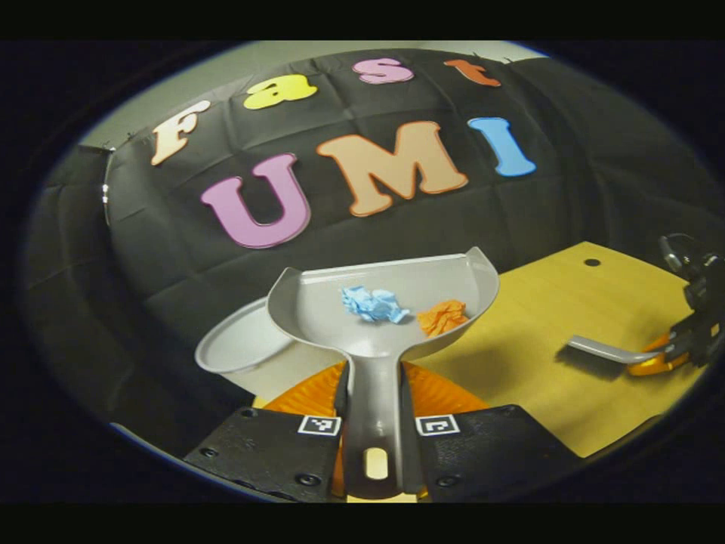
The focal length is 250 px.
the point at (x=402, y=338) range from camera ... 6.3in
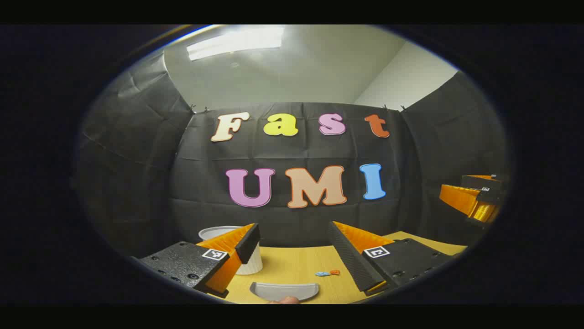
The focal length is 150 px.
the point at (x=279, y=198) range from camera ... 23.0in
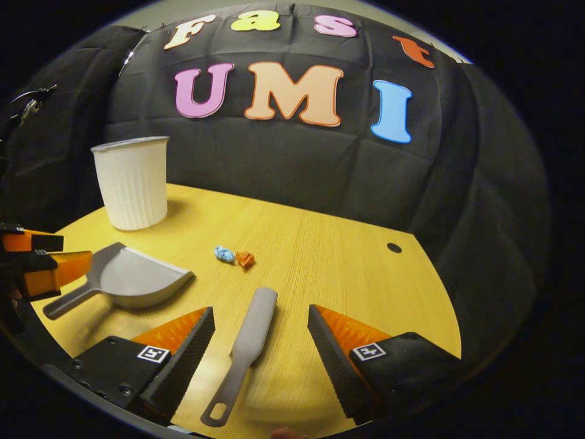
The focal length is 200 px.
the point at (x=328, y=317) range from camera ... 4.7in
